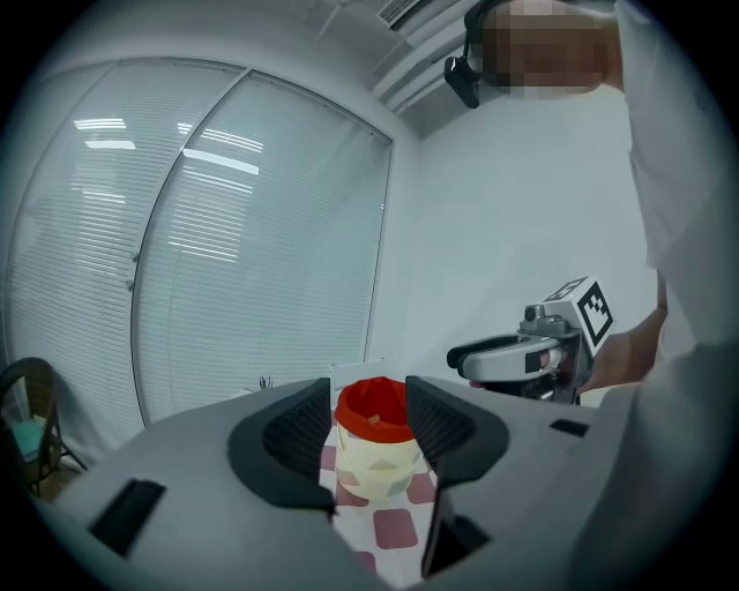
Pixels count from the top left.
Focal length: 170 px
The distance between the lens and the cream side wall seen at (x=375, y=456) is 23 centimetres.
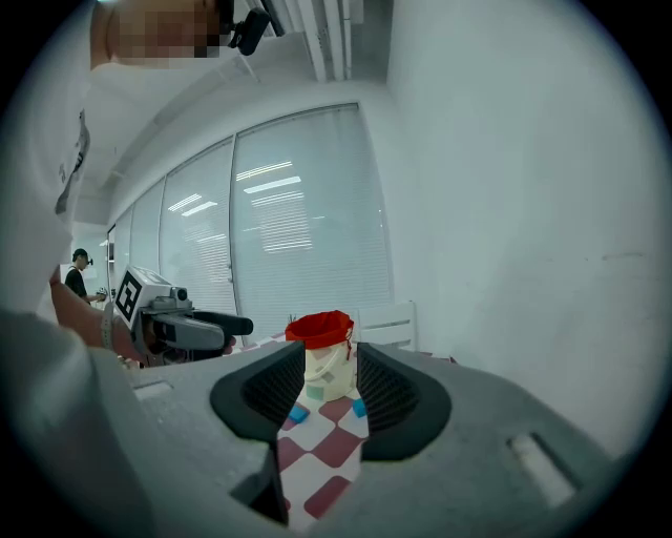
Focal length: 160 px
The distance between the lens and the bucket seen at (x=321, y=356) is 34 centimetres.
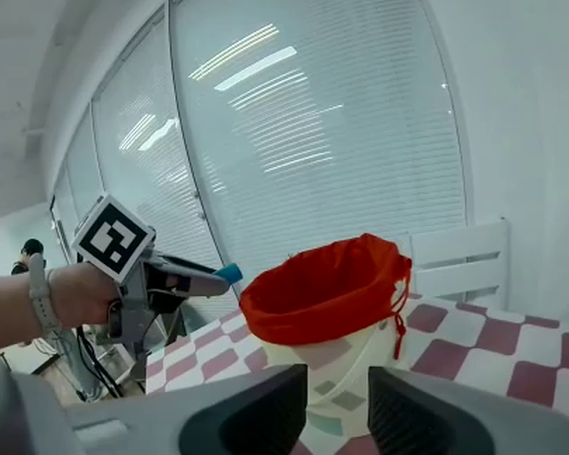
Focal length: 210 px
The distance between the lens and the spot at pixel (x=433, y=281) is 57 centimetres.
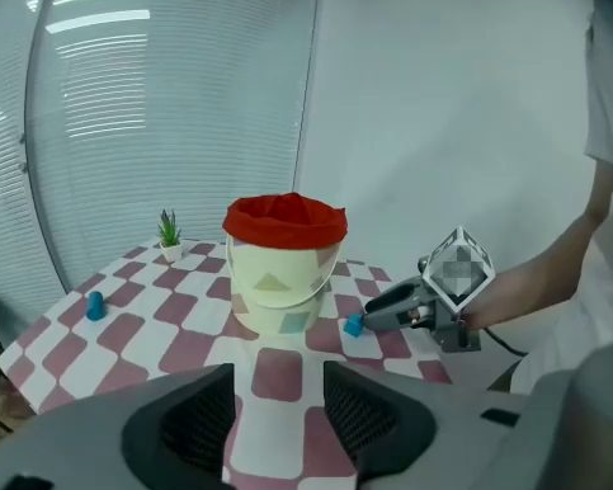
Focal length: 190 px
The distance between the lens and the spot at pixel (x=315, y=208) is 36 centimetres.
